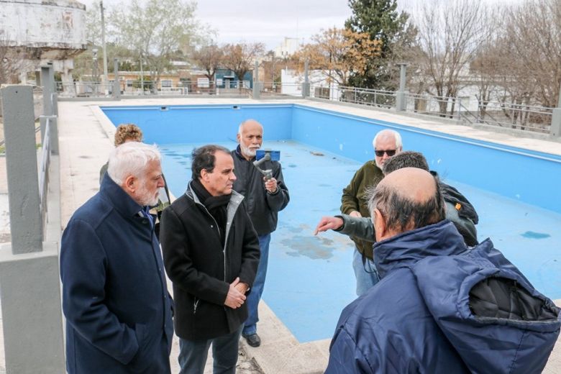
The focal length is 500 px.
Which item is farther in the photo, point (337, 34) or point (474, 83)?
point (337, 34)

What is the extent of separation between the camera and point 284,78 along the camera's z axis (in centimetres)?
3638

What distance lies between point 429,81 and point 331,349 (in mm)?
21810

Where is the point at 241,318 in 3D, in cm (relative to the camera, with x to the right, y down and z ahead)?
(-19, 65, 248)

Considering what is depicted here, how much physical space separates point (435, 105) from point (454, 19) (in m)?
3.60

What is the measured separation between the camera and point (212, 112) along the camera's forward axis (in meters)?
17.4

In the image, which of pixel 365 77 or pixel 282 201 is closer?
pixel 282 201

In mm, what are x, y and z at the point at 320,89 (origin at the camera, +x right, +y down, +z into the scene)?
(1963, -4792, 24578)

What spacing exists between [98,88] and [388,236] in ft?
101

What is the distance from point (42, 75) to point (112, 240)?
11.0m

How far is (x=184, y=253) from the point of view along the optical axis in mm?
2305

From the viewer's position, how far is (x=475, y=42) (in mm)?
19938

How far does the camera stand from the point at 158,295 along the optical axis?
200 centimetres

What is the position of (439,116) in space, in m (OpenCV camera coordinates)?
(5.11, -2.28, 16.09)

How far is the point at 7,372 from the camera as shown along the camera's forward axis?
7.25 ft

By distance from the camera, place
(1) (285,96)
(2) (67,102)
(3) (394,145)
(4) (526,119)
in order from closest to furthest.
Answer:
(3) (394,145) → (4) (526,119) → (2) (67,102) → (1) (285,96)

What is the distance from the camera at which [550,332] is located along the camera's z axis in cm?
118

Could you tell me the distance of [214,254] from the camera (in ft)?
7.81

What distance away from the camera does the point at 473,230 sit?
224cm

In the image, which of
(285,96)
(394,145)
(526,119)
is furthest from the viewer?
(285,96)

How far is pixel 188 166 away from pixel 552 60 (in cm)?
1140

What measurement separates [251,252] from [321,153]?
492 inches

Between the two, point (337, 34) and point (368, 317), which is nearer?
point (368, 317)
